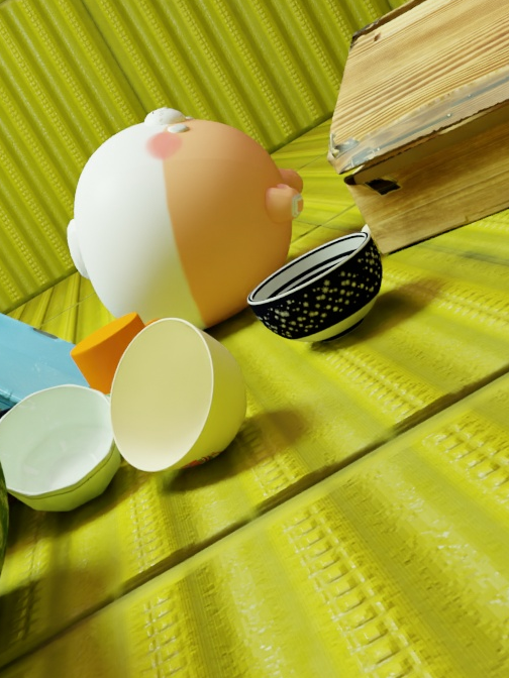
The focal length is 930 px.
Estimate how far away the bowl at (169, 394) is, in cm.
72.3
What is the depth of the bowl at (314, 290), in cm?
82.0
